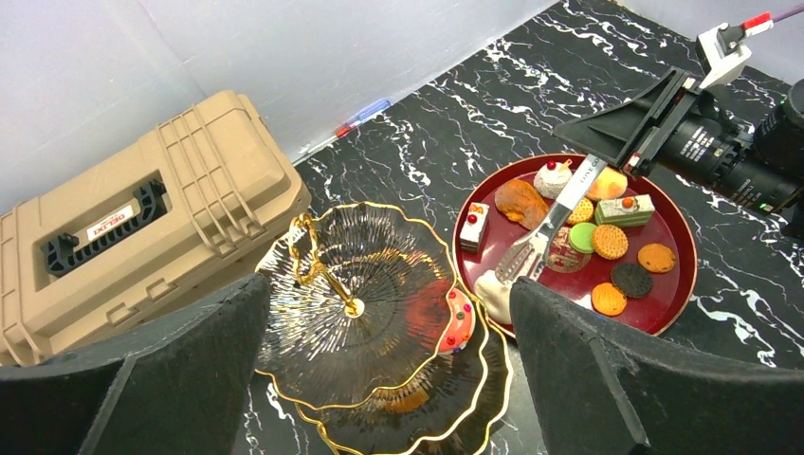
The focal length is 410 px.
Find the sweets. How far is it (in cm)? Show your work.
Pixel: (610, 242)
Endpoints: (592, 234), (626, 249)
Span in pixels = sqrt((626 - 592)**2 + (249 - 234)**2) = 37 px
True span ~ 4.8 cm
Depth = focal length * true span / span in pixels = 410 * 4.8 / 37 = 53.2 cm
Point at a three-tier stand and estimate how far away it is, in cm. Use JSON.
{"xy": [379, 248], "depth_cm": 33.7}
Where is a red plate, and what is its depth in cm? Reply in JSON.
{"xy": [675, 294], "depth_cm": 50.3}
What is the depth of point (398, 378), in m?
0.27
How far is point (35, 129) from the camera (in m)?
0.53
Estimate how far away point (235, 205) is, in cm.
45.2
